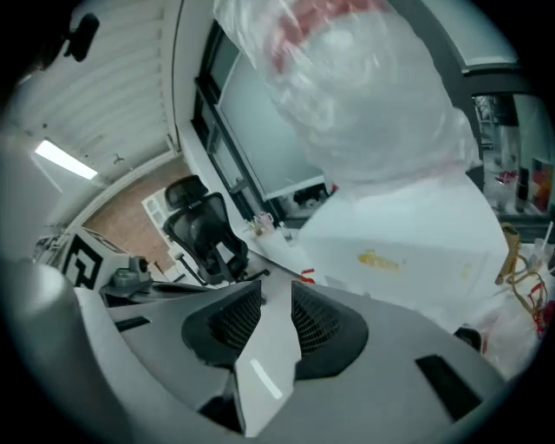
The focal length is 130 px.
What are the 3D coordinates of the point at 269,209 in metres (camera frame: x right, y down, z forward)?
(-0.101, -0.120, 1.581)

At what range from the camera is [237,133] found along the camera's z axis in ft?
4.101

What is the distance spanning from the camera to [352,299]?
0.066 m

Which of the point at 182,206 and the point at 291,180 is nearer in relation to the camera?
the point at 182,206

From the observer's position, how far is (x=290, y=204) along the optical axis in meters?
1.493

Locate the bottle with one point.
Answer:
(355, 95)

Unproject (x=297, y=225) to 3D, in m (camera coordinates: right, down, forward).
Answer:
(0.205, 0.059, 1.305)

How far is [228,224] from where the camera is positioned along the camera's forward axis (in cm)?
111.4

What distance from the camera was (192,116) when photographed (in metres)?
1.669

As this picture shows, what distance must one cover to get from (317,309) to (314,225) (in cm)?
17.7

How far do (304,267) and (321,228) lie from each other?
35.42 inches

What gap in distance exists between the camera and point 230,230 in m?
1.122

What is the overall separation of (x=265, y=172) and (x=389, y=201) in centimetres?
126.0

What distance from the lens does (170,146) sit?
2.148m

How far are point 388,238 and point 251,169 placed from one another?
1495 millimetres

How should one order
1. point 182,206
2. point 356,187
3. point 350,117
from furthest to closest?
point 182,206, point 356,187, point 350,117

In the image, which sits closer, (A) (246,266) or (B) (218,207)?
(B) (218,207)

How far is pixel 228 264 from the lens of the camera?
990 millimetres
